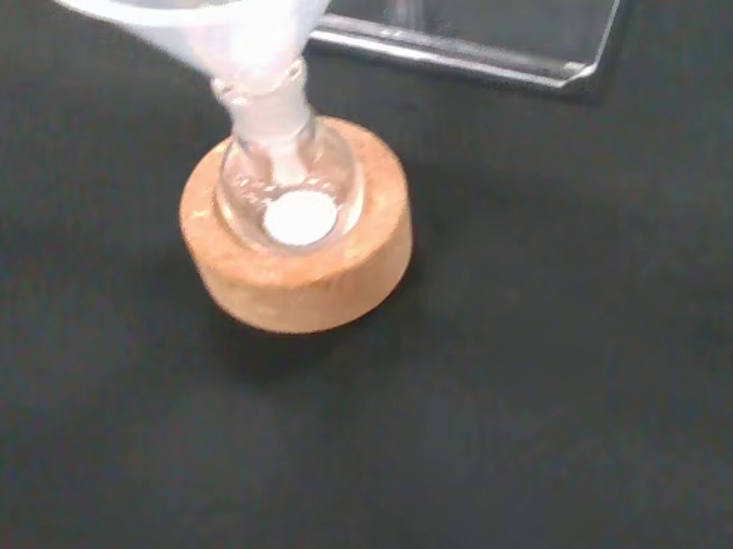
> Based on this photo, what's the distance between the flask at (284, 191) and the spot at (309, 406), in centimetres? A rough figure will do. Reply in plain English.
The straight-line distance between the flask at (284, 191) and the spot at (309, 406) is 7 centimetres.
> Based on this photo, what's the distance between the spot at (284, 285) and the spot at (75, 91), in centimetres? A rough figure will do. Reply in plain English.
The straight-line distance between the spot at (284, 285) and the spot at (75, 91) is 16 centimetres.
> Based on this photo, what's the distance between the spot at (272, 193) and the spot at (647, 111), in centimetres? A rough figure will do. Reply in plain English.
The straight-line distance between the spot at (272, 193) and the spot at (647, 111) is 16 centimetres.
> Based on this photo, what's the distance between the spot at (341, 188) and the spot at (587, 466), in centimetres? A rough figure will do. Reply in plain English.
The straight-line distance between the spot at (341, 188) and the spot at (587, 466) is 12 centimetres.
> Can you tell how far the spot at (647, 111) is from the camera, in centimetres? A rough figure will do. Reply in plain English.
The distance between the lens and the spot at (647, 111) is 37 centimetres.
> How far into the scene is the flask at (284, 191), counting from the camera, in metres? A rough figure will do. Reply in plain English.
The flask at (284, 191) lies at roughly 0.30 metres from the camera.
